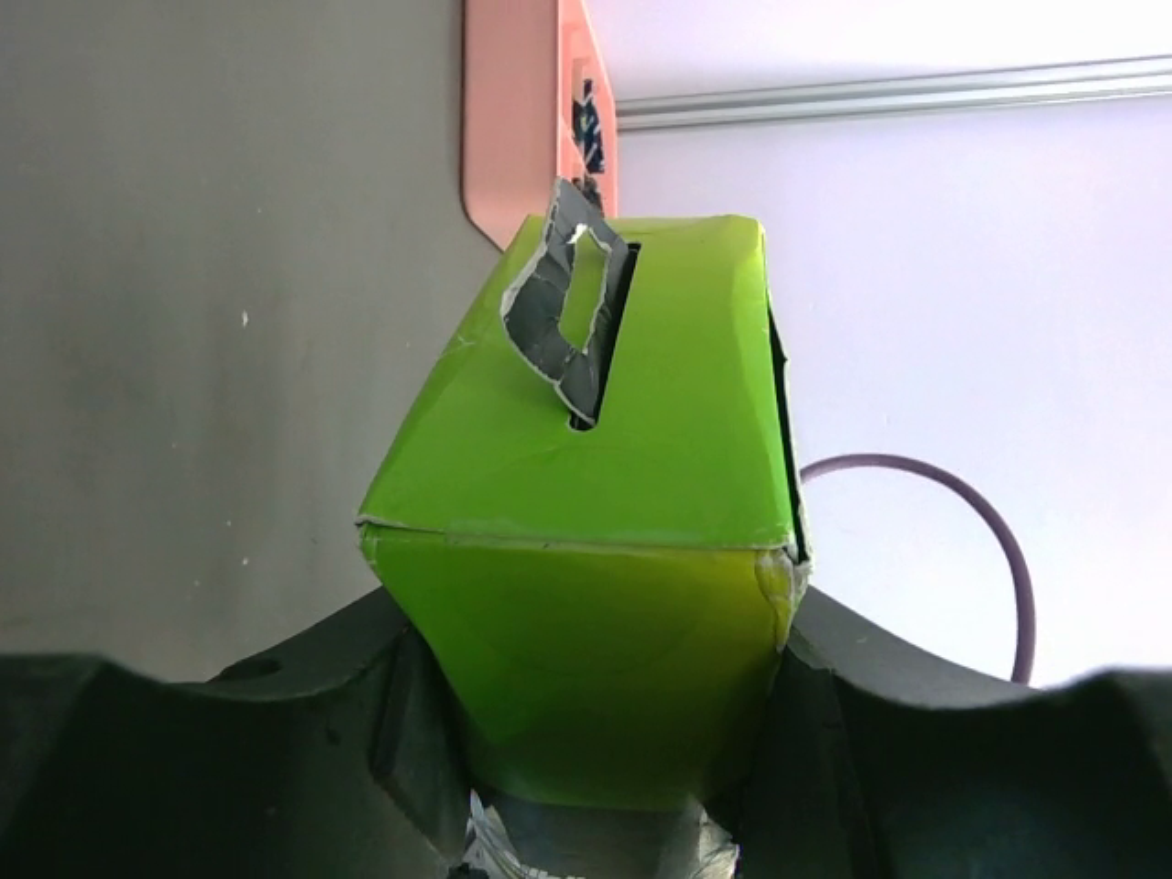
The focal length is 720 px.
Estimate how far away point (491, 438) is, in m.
0.084
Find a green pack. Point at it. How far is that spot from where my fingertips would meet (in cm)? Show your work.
Where the fingertips would meet: pixel (600, 533), depth ≈ 14.9 cm
Green pack: pixel (579, 520), depth ≈ 7.5 cm
Ahead = object depth − fingertip depth = 7.5 − 14.9 = -7.4 cm
Right of the fingertips ≈ -0.3 cm
Down from the fingertips ≈ -1.1 cm
Total distance = √(ahead² + right² + down²) = √((-7.4)² + (-0.3)² + (-1.1)²) = 7.5 cm
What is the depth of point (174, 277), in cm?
27.4
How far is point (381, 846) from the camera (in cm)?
7.4
